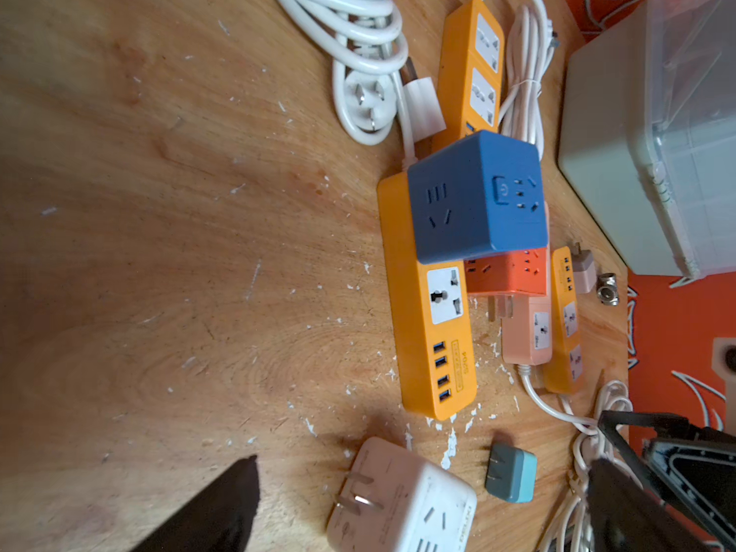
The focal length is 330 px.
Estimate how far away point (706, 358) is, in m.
0.625
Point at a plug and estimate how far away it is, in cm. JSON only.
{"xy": [405, 510], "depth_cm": 16.6}
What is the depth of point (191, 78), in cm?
15.5
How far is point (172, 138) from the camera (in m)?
0.148
